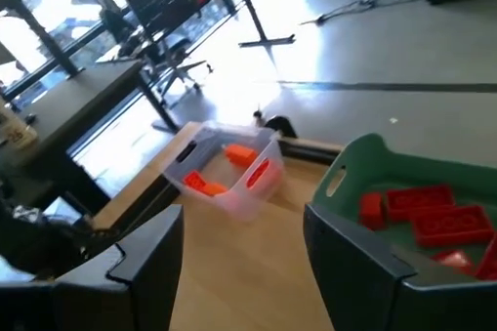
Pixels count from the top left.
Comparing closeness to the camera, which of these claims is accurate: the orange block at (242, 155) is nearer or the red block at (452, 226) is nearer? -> The red block is nearer.
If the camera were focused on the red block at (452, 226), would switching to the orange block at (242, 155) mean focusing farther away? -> Yes.
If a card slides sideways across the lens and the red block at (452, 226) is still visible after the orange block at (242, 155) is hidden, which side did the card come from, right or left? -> Left.
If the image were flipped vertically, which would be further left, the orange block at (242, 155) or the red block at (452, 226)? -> The orange block.
